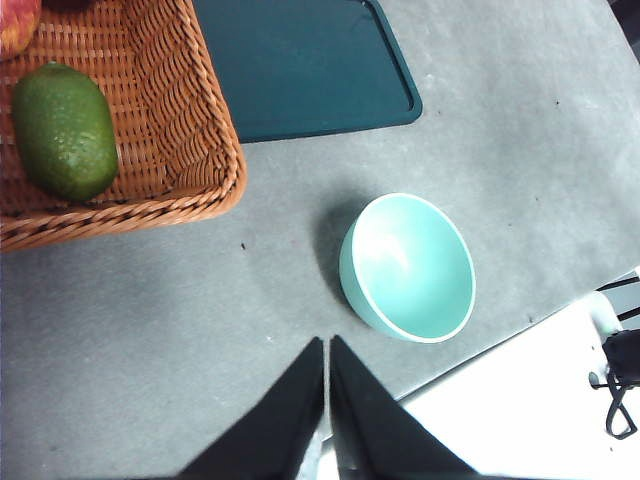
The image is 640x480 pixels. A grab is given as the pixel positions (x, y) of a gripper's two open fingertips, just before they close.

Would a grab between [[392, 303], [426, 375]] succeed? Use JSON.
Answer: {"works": true}

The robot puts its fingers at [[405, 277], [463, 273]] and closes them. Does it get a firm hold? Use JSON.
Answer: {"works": true}

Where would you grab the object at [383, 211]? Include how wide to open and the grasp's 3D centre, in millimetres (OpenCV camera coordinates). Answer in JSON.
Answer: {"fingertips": [[407, 276], [437, 364]], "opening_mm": 75, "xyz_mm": [78, 65, 374]}

